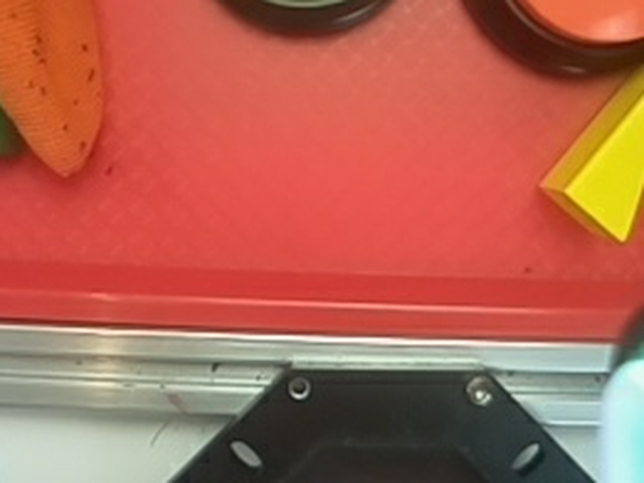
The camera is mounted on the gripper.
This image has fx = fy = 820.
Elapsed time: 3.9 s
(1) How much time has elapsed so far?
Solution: 3.9 s
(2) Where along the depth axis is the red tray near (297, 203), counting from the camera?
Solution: 29.2 centimeters
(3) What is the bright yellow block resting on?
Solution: The yellow block is resting on the red textured surface.
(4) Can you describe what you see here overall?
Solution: A red textured surface with a raised edge holds a few items, including an orange speckled object, a bright yellow block and two round dark-rimmed things partly cut off at the top. Below it runs a silver metal rail, with a black plate with holes and screws at the bottom of the view. A blurry pale blue object pokes in at the lower right.
